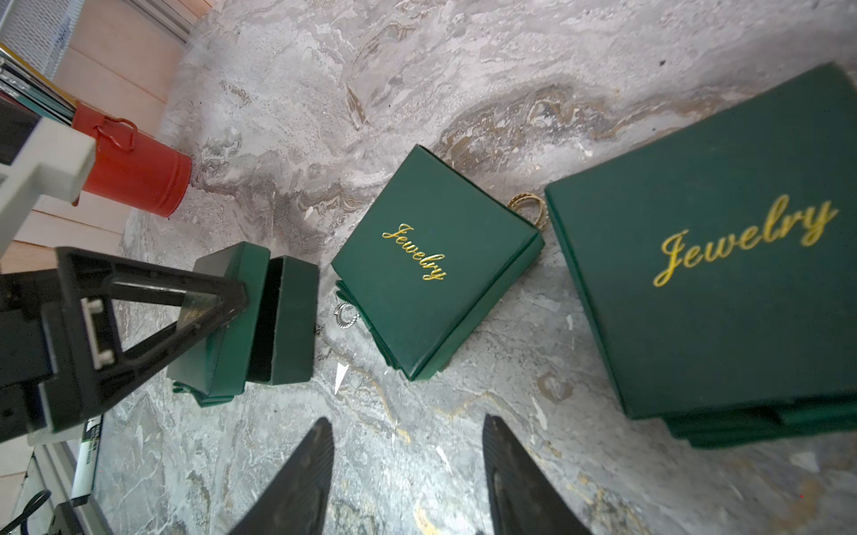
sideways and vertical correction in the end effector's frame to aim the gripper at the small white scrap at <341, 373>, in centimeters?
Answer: left by 4.9, down by 6.6
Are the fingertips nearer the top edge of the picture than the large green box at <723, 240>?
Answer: no
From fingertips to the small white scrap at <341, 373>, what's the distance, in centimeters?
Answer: 12.2
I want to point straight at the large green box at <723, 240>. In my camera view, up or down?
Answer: up
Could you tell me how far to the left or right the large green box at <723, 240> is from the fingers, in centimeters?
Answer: right by 9.9
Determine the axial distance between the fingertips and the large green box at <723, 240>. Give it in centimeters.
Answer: 2.6
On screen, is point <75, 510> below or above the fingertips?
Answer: below
